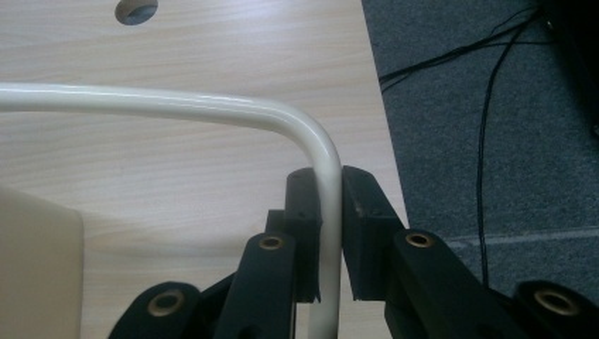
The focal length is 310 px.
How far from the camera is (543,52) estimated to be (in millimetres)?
1011

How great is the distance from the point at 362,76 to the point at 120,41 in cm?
26.4

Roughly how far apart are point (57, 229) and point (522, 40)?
52.25 inches

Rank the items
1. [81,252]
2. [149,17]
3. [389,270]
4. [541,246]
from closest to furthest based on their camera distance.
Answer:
1. [389,270]
2. [81,252]
3. [149,17]
4. [541,246]

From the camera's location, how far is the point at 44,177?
0.284 metres

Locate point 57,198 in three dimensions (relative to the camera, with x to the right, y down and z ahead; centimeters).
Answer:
(-21.9, 2.6, 27.6)

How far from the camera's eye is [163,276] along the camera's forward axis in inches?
9.71

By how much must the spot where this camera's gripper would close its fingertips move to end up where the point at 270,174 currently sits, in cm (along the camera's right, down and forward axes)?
(-3.4, -0.3, 15.6)

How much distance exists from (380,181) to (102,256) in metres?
0.242

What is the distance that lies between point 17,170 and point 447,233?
894mm

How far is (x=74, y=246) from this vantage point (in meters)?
0.249

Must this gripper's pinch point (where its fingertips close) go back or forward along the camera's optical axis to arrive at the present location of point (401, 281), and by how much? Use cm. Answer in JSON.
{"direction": "back", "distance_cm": 4.7}

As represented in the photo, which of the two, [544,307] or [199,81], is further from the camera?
[199,81]

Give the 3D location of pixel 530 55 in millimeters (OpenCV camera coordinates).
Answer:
(769, -379, 1012)

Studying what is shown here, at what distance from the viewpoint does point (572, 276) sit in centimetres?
79.1

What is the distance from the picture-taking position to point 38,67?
330mm

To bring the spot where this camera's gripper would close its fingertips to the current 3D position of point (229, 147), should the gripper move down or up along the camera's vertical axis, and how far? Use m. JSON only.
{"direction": "up", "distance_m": 0.027}

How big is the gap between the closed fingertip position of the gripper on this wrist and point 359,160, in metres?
0.161

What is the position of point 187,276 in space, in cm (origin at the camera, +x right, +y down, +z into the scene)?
(-9.0, 8.5, 24.5)

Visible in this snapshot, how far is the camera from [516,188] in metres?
0.871

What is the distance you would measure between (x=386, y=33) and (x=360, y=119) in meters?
0.940

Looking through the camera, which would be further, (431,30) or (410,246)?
(431,30)

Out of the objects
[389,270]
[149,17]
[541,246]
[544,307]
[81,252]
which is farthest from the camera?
[541,246]

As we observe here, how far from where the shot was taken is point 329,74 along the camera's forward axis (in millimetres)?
299

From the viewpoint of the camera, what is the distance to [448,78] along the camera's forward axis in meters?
1.003

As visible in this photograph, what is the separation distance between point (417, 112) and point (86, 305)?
953 millimetres

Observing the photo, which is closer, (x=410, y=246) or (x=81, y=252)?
(x=410, y=246)
